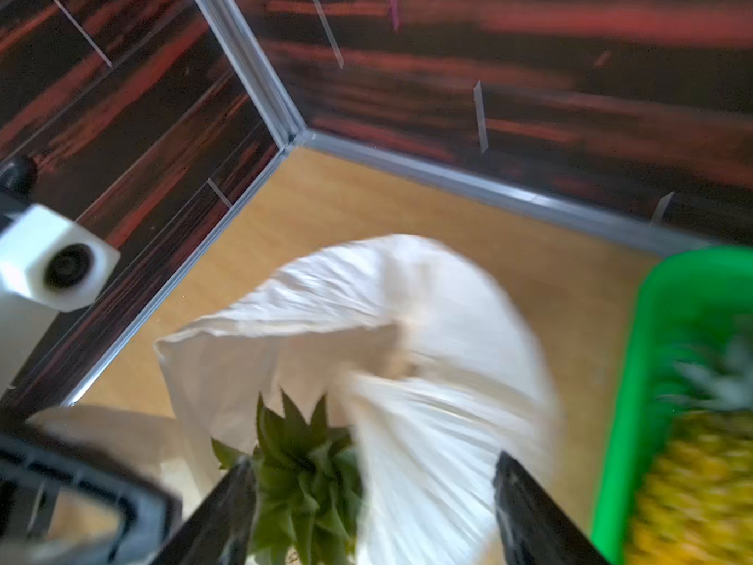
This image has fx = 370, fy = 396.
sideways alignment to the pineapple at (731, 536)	225 millimeters to the right
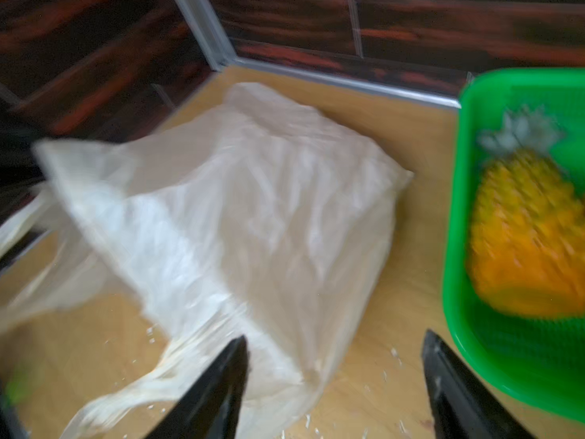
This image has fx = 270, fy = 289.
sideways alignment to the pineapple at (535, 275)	174 millimeters to the right
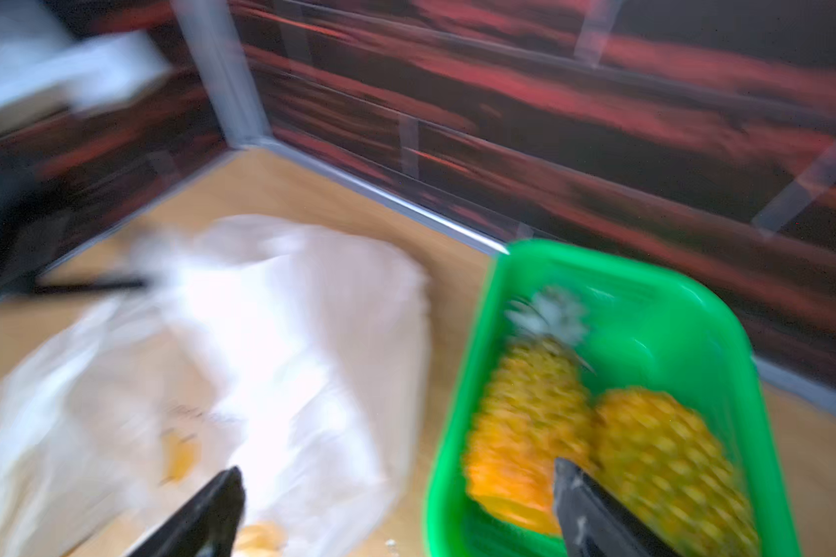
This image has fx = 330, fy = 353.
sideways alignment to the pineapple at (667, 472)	216 millimeters to the right
